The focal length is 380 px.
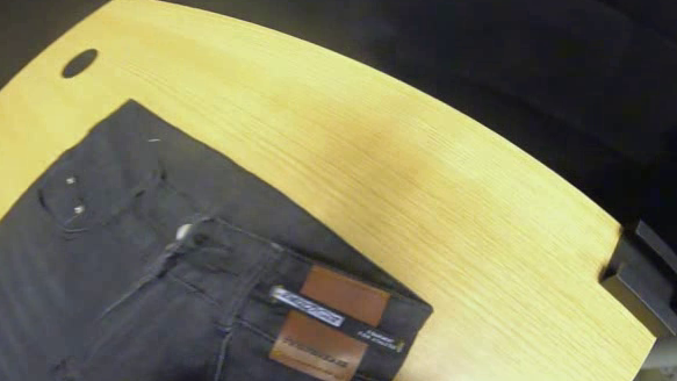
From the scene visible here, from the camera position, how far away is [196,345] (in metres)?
0.189

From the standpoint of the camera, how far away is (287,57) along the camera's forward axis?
33.2cm

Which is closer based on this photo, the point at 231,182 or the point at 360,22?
the point at 231,182

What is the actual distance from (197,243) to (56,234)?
0.127 metres

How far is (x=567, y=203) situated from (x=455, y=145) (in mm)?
105

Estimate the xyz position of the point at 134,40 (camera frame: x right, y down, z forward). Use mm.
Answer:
(-230, -217, 366)

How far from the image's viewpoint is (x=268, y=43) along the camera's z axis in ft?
1.132

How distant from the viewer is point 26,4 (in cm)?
30.3

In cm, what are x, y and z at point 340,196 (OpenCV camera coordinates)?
(0.2, 0.5, 25.8)

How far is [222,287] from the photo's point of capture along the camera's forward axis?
20.9 cm

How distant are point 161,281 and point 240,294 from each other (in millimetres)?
55

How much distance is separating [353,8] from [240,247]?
55.6 cm

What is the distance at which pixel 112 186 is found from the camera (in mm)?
252

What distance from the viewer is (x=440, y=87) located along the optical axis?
30.03 inches

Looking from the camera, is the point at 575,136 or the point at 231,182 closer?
the point at 231,182

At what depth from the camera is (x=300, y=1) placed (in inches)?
22.70

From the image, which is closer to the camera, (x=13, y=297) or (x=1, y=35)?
(x=13, y=297)

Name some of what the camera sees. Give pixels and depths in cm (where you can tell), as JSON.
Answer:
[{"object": "dark jeans", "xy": [72, 304], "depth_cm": 19.9}, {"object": "waist", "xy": [281, 281]}]
